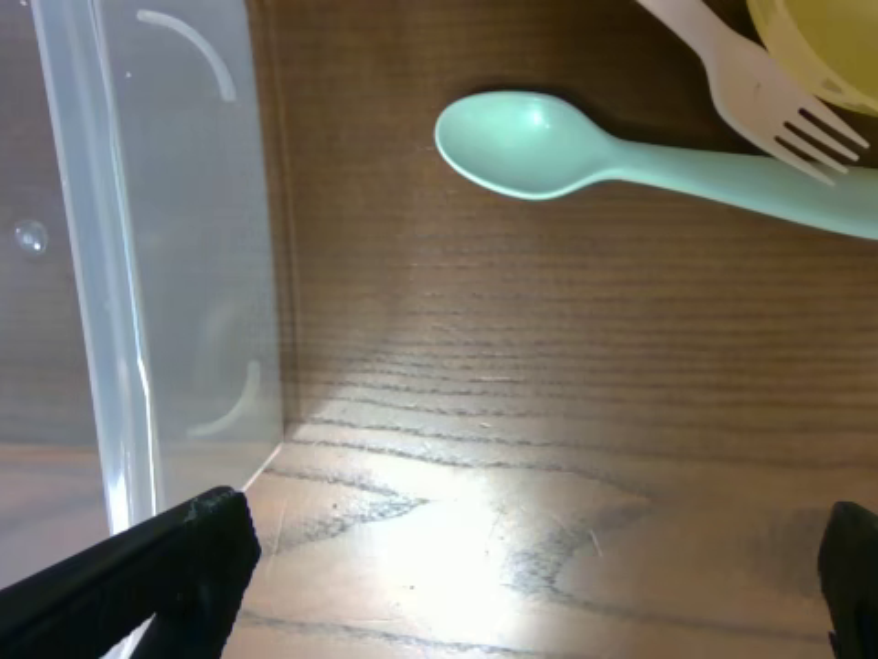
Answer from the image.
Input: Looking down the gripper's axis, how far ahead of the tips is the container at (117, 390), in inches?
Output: 4.6
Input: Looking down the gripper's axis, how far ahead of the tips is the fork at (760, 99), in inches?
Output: 5.2
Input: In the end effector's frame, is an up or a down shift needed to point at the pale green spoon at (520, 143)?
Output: up
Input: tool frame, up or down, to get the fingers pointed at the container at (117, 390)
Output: down
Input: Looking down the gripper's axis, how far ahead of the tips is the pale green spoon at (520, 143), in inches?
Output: 5.0
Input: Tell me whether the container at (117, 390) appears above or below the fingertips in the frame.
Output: above
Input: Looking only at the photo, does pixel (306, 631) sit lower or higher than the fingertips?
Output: lower
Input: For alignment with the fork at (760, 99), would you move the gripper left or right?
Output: right
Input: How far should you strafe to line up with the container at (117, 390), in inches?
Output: left: 6.0
